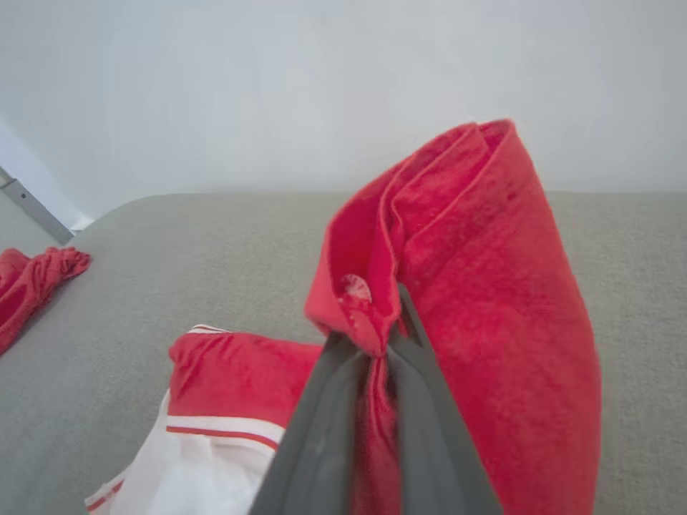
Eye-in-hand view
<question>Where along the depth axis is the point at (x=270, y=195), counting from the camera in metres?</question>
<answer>0.531 m.</answer>
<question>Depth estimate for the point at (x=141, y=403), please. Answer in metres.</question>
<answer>0.297 m.</answer>
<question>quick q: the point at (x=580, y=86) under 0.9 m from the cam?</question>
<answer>Yes.</answer>
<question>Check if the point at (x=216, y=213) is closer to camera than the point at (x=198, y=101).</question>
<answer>Yes.</answer>
